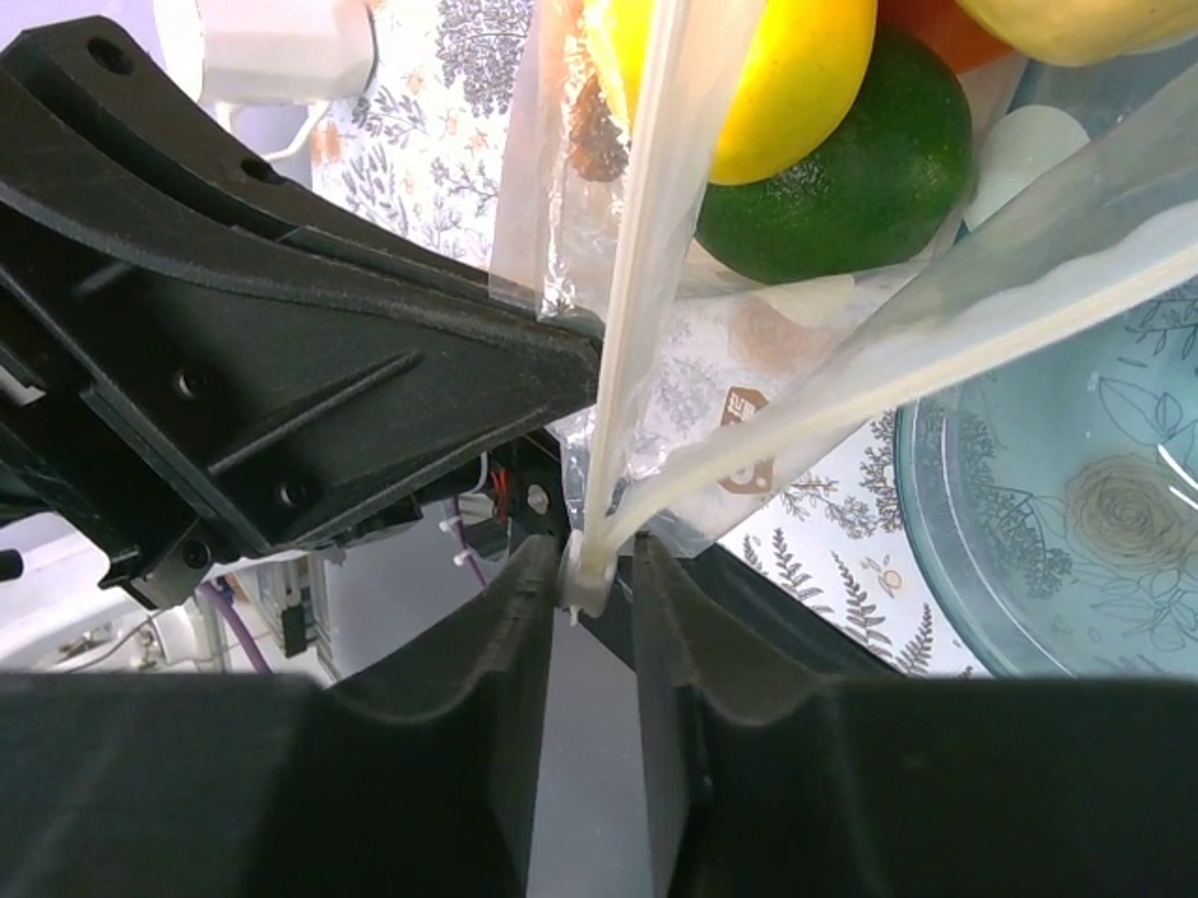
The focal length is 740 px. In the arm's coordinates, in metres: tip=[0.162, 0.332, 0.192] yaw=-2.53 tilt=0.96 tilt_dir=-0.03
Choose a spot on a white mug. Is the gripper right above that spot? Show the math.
White mug: at (238, 55)
Spot straight below the gripper: (975, 397)
Offset right in the picture ~ -0.396 m
Offset up in the picture ~ 0.139 m
Picture right, in the arm's axes = (cos(yaw), sin(yaw)) = (cos(-2.53), sin(-2.53)) = (-0.819, -0.574)
Picture up, in the arm's axes = (-sin(yaw), cos(yaw)) = (0.574, -0.819)
Move = offset right * picture right + offset up * picture up = -0.396 * (-0.819, -0.574) + 0.139 * (0.574, -0.819) = (0.404, 0.113) m
Target = tip + move = (0.162, 0.332) + (0.404, 0.113) = (0.566, 0.445) m
Length of the move = sqrt(0.404**2 + 0.113**2) = 0.420 m
Lined up (within 0.02 m)? 0.420 >= 0.02, so no
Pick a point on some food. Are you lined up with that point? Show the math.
Food: at (809, 55)
Spot straight below the gripper: (975, 397)
Offset right in the picture ~ 0.017 m (as if seen from straight overhead; perspective puts the point's pixel left of the landing spot)
Offset up in the picture ~ 0.092 m
Picture right, in the arm's axes = (cos(yaw), sin(yaw)) = (cos(-2.53), sin(-2.53)) = (-0.819, -0.574)
Picture up, in the arm's axes = (-sin(yaw), cos(yaw)) = (0.574, -0.819)
Move = offset right * picture right + offset up * picture up = 0.017 * (-0.819, -0.574) + 0.092 * (0.574, -0.819) = (0.039, -0.085) m
Target = tip + move = (0.162, 0.332) + (0.039, -0.085) = (0.201, 0.247) m
Length of the move = sqrt(0.039**2 + (-0.085)**2) = 0.094 m
Lined up (within 0.02 m)? 0.094 >= 0.02, so no
